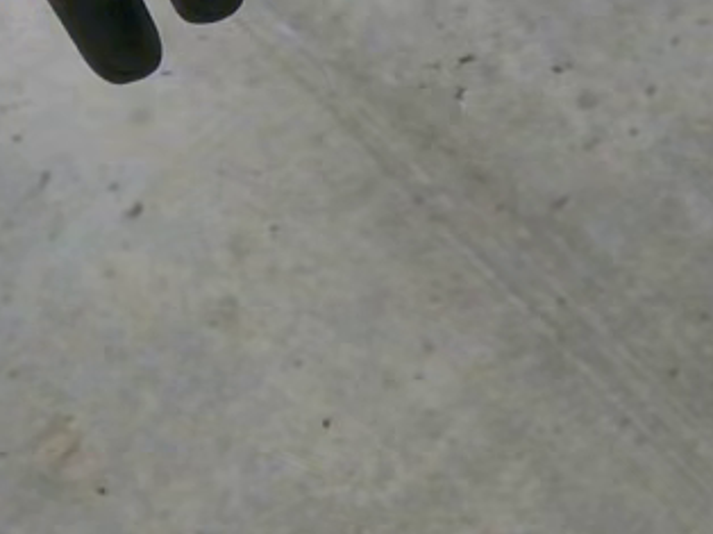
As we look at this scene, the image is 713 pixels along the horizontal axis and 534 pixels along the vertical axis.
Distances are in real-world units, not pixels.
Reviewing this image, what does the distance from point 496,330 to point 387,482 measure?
0.10 meters

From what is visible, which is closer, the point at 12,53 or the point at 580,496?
the point at 580,496

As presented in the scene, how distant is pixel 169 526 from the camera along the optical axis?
48.0 centimetres

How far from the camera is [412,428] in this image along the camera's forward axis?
482 mm

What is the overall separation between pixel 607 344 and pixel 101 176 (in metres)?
0.31

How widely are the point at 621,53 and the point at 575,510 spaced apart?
0.28m

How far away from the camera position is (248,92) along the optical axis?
559mm

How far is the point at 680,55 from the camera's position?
0.54 m

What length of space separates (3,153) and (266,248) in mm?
172

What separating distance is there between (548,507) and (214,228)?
0.25m

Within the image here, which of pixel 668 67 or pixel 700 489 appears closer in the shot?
pixel 700 489

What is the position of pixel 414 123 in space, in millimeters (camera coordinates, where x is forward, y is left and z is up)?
(541, -36, 86)

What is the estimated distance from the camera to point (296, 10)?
22.64 inches

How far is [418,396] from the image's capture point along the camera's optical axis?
48.7cm

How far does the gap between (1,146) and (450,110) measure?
0.27 meters

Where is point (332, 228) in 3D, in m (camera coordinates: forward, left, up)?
(0.524, 0.012, 0.022)

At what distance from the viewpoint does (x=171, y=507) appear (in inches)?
19.00

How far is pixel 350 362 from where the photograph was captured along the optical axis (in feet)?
1.63

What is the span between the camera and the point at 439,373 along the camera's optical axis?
49.0 centimetres

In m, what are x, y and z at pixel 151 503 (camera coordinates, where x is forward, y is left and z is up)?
(0.484, 0.107, -0.125)
